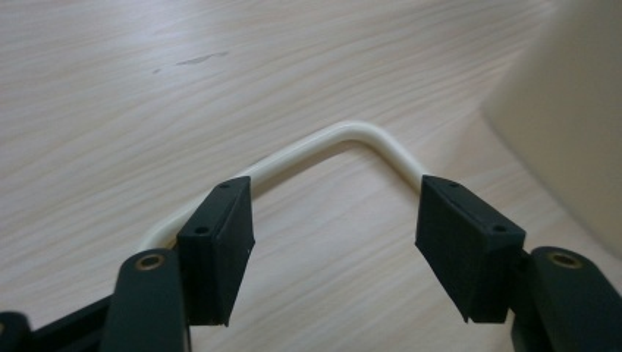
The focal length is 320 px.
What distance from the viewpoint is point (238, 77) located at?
218mm

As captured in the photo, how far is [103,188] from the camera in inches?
6.76

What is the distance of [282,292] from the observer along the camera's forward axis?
0.157m

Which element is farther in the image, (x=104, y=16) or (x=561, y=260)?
(x=104, y=16)

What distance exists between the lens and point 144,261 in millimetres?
68

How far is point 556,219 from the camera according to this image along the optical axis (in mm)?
192

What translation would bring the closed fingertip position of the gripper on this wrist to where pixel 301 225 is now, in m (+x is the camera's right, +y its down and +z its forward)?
(-0.015, 0.019, 0.061)

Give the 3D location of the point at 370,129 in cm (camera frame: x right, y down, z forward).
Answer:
(3.8, -3.0, 20.5)

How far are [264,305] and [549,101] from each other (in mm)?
191

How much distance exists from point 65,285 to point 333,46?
0.723 feet

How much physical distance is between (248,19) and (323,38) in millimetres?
60

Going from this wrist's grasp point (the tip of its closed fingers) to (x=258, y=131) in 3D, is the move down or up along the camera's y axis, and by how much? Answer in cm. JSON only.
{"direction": "up", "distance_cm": 3.6}

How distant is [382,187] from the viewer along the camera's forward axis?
7.47 inches

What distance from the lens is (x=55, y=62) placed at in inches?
8.14

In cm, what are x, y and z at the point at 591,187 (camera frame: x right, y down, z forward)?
(15.8, 0.6, 17.7)

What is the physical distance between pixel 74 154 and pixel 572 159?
283 millimetres

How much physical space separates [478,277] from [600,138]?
0.152 meters

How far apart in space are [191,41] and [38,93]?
0.326ft

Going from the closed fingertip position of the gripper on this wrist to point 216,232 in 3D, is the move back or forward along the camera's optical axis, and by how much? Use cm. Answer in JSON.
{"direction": "back", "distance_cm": 4.1}

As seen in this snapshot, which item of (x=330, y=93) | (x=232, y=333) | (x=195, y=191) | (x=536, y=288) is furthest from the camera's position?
(x=330, y=93)

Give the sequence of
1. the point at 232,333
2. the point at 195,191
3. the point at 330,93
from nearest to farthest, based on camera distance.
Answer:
the point at 232,333 < the point at 195,191 < the point at 330,93

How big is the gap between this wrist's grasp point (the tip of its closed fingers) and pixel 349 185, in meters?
0.076

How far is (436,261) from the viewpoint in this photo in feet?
0.298

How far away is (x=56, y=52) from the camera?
21.1cm

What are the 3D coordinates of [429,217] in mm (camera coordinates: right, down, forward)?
(35, 12, 95)

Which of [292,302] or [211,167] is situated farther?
[211,167]

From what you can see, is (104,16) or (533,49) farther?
(104,16)
